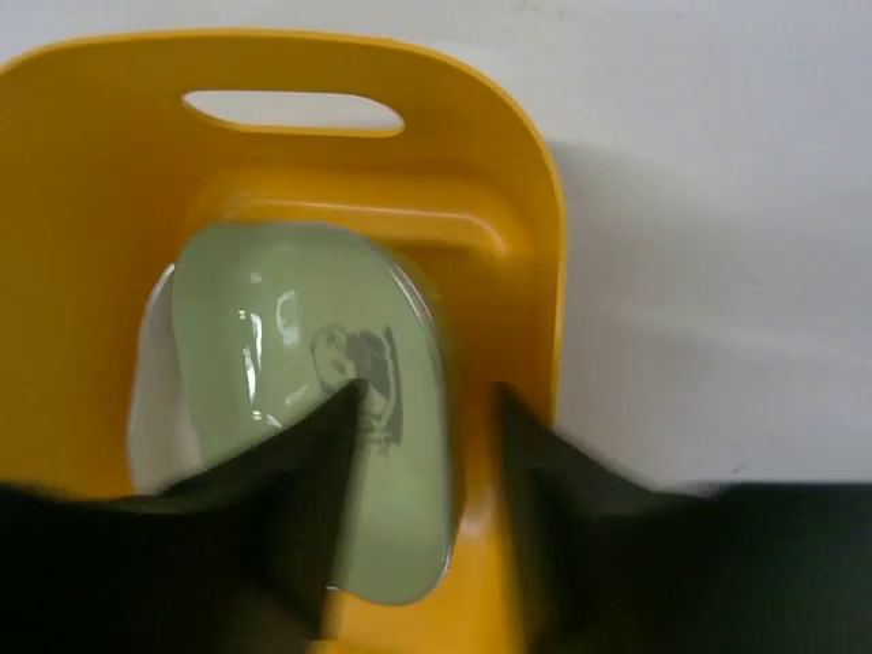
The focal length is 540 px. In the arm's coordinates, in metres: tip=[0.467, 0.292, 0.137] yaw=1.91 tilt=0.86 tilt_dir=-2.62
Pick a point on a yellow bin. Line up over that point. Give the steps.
Yellow bin: pixel (116, 170)
Going straight down, the gripper lands at: (485, 357)
Gap right in the image ≈ -0.140 m
Gap up in the image ≈ 0.079 m
Image right, in the arm's axes = (cos(yaw), sin(yaw)) = (cos(1.91), sin(1.91)) = (-0.333, 0.943)
Image up, in the arm's axes = (-sin(yaw), cos(yaw)) = (-0.943, -0.333)
Move = gap right · image right + gap up · image up = -0.140 · (-0.333, 0.943) + 0.079 · (-0.943, -0.333) = (-0.028, -0.158) m
Goal = tip + move = (0.467, 0.292) + (-0.028, -0.158) = (0.439, 0.134) m
Length of the move = √((-0.028)² + (-0.158)²) = 0.160 m
Lined up before the move (within 0.02 m)? 0.160 ≥ 0.02, so no
